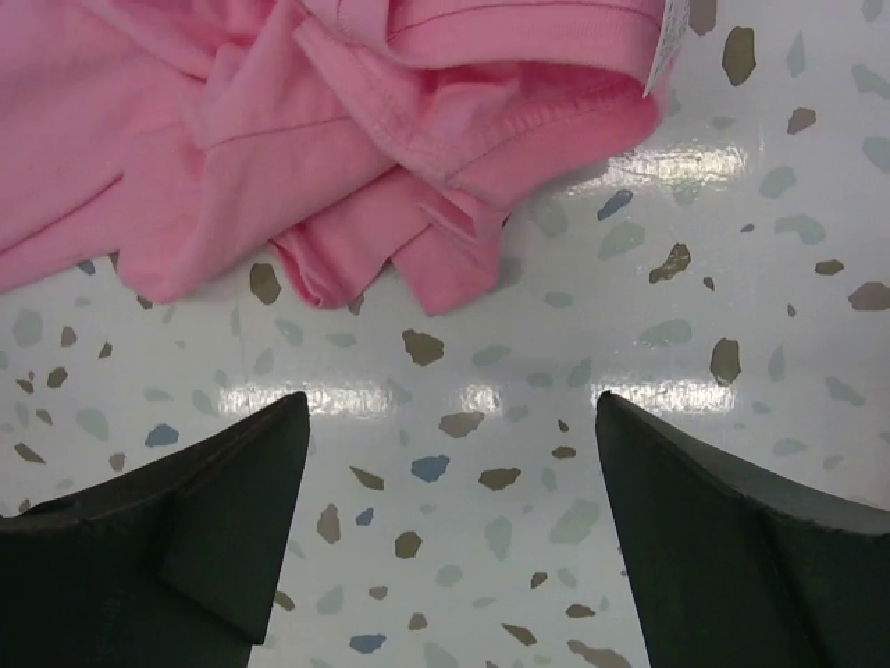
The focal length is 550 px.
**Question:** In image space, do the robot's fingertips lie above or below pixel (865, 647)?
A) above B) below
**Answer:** A)

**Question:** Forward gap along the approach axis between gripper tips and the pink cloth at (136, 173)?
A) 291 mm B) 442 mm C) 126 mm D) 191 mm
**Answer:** C)

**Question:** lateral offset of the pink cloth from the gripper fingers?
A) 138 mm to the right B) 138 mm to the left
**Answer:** B)

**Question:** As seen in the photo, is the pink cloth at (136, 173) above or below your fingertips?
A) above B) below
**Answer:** A)

